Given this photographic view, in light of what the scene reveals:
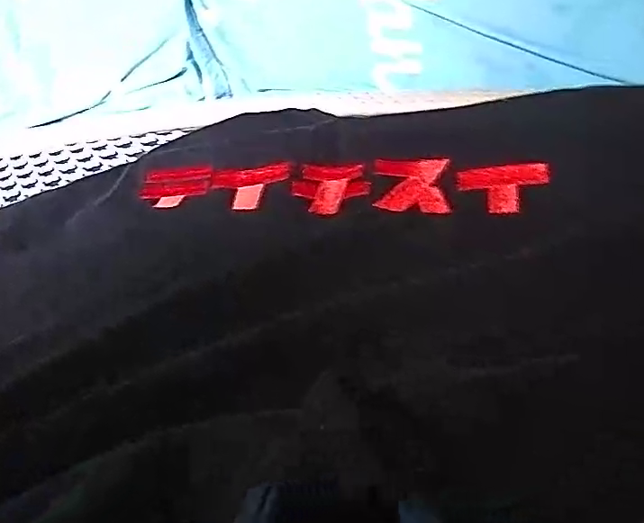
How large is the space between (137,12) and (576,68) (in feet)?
1.232

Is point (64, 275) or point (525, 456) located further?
point (64, 275)

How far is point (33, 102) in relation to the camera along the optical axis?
60.8 cm

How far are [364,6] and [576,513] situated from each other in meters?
0.451

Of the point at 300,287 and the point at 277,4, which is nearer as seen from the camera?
the point at 300,287

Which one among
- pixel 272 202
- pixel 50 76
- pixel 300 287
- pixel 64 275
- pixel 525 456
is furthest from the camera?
pixel 50 76

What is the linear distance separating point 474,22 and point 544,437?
0.394m

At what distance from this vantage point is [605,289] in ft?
0.794

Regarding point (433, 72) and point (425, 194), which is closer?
point (425, 194)

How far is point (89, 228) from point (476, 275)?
0.206 m

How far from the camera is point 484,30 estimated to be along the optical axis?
487mm

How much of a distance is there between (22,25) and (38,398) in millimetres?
511

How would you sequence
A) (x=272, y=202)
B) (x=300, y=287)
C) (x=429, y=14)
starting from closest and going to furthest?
(x=300, y=287) → (x=272, y=202) → (x=429, y=14)

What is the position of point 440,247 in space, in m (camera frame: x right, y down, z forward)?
(0.053, -0.007, 0.295)

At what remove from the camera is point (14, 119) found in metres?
0.617

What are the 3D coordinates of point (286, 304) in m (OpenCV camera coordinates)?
(-0.014, 0.017, 0.267)

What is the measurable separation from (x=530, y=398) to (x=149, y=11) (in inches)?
19.83

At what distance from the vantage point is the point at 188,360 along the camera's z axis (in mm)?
234

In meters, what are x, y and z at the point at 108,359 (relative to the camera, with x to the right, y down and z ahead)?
(-0.081, 0.036, 0.245)

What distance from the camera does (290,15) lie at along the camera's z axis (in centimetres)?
52.6

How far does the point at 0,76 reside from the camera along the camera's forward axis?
61.5 centimetres

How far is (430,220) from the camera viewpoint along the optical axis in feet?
1.038

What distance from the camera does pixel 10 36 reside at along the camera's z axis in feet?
1.985
